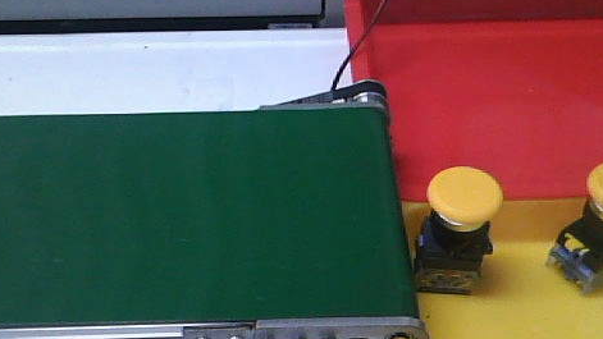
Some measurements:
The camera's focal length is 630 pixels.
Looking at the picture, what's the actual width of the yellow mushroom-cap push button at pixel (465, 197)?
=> 1.4 in
